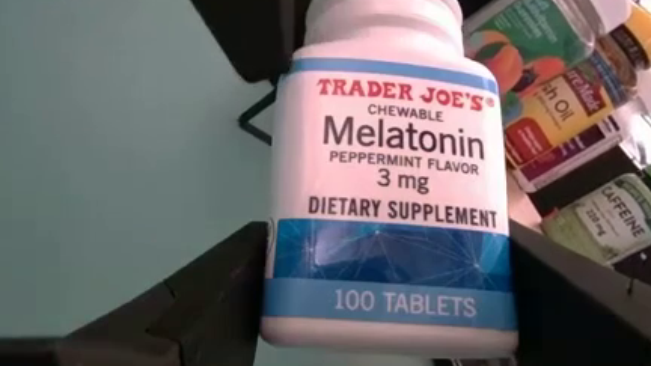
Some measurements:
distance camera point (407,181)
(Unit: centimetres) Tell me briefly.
Looks like 9.1 centimetres.

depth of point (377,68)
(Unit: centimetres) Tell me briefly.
9.7 centimetres or so.

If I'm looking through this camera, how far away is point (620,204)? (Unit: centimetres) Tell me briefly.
The depth is 32.6 centimetres.

